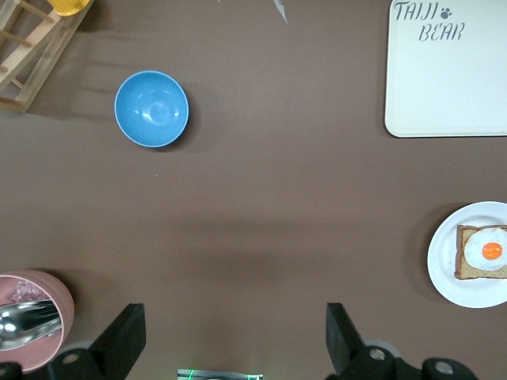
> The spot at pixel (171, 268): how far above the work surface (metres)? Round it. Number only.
0.00
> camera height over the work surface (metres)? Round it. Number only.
0.62
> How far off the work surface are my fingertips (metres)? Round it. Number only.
0.46
